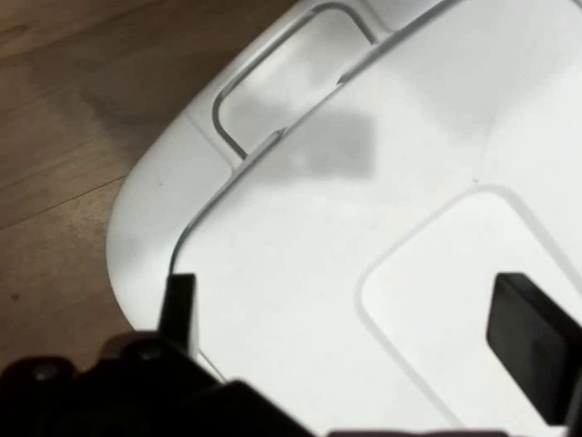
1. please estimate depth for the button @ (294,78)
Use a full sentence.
The distance from the camera to the button @ (294,78) is 31.1 cm.
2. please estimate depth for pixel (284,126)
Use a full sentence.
The distance from the camera to pixel (284,126) is 31.4 cm.
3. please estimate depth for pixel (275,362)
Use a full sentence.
The distance from the camera to pixel (275,362) is 34.2 cm.
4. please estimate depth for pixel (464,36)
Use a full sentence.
The distance from the camera to pixel (464,36) is 31.1 cm.
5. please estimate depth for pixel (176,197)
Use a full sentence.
The distance from the camera to pixel (176,197) is 31.7 cm.
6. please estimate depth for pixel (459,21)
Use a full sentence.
The distance from the camera to pixel (459,21) is 31.0 cm.
